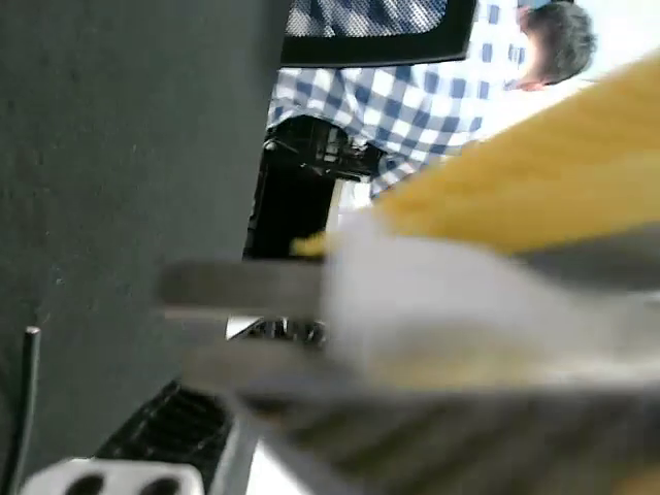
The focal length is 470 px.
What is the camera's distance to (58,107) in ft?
0.681

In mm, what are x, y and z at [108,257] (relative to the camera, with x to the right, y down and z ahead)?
(-126, 9, 276)

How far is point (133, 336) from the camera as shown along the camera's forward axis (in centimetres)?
33.2

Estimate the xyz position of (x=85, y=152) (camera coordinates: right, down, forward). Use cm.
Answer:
(-11.9, -4.5, 23.4)

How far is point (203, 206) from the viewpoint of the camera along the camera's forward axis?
1.378ft

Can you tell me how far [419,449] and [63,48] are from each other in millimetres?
214

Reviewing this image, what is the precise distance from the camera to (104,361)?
0.298 meters

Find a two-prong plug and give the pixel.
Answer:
(433, 294)

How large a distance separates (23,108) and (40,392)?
14.0 cm

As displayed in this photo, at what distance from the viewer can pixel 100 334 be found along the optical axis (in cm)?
28.7

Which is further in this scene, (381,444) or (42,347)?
(42,347)

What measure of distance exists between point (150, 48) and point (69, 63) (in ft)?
0.250

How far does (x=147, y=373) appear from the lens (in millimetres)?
372

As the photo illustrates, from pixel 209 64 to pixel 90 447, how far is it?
0.288 m

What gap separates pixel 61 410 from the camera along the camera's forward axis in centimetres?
26.0

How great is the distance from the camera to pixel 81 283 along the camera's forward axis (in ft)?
0.835

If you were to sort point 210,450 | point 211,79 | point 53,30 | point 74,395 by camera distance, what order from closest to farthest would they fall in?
point 210,450 < point 53,30 < point 74,395 < point 211,79
